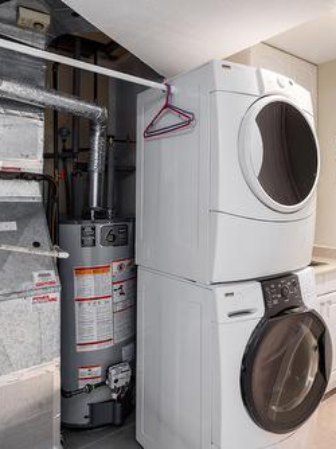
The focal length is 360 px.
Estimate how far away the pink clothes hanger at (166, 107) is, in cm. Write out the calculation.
Edges: (169, 84), (144, 138)
Actual size ≈ 28.8 cm
Size in pixels = √((169 - 144)² + (138 - 84)²) = 60 px
Depth = focal length · actual size / size in pixels = 360 · 28.8 / 60 = 172.8 cm
